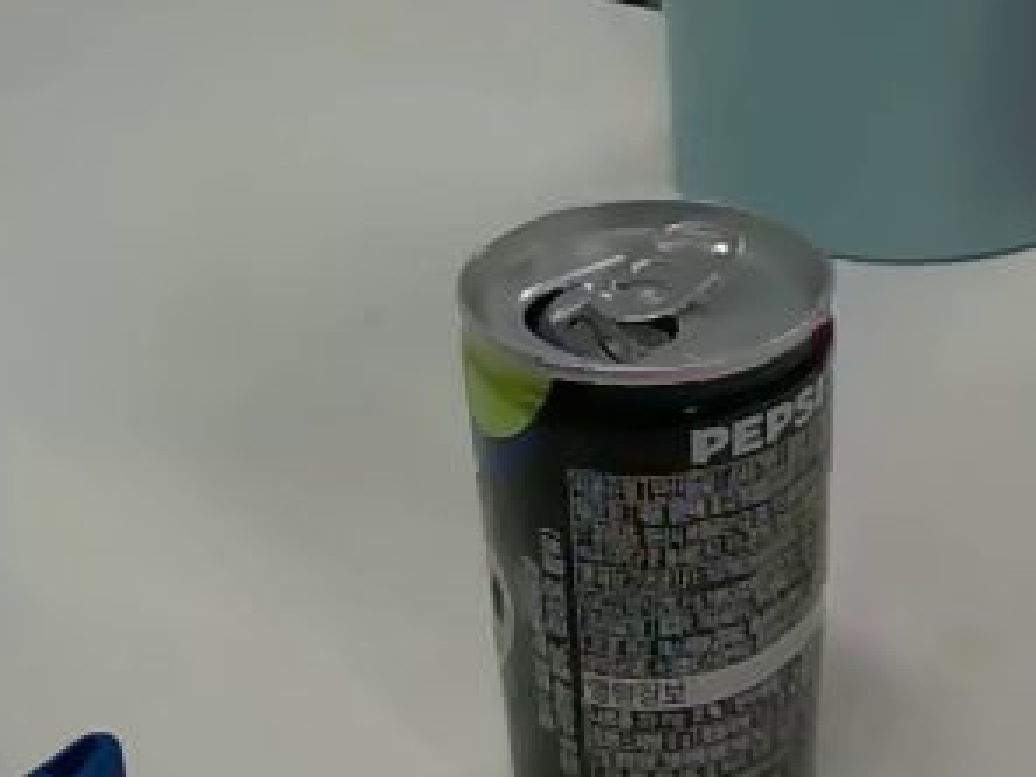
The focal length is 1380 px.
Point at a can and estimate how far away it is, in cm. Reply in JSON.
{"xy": [652, 442], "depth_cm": 17.5}
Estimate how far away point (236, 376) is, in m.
0.374
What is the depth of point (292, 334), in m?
0.394
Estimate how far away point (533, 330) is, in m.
0.186
